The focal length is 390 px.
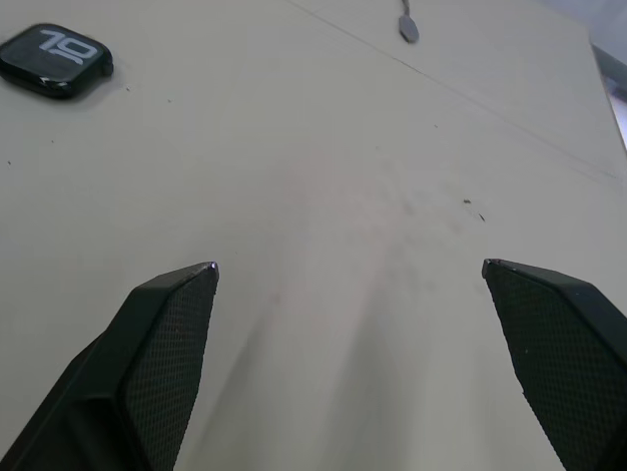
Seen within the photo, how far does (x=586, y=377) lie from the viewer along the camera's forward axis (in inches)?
2.58

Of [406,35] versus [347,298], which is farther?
[406,35]

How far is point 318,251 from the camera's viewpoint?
0.166 m

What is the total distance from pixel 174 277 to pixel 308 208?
0.327 ft

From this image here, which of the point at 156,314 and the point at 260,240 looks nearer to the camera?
the point at 156,314

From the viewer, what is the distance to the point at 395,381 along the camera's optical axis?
0.142 m

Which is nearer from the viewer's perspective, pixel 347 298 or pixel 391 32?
pixel 347 298

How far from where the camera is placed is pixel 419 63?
305mm

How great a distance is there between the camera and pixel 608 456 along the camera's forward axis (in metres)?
0.062

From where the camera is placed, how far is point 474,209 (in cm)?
22.0

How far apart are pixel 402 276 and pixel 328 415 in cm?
7.0

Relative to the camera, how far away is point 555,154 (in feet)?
0.967

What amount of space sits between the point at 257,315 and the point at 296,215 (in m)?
0.051

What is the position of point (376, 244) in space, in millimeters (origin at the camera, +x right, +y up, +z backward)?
(28, -4, -180)

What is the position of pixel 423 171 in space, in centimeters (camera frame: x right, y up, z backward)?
(6.2, 3.6, -22.4)

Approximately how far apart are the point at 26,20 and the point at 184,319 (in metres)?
0.194

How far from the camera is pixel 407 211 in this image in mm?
200

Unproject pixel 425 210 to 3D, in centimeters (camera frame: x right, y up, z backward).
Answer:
(5.8, 1.3, -20.5)

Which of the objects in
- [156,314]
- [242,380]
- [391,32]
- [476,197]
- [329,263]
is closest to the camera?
[156,314]

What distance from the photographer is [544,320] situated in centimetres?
7.7

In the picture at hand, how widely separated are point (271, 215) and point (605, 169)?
0.948ft

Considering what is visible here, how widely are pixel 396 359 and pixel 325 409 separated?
34 millimetres

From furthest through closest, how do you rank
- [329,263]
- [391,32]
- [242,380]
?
1. [391,32]
2. [329,263]
3. [242,380]
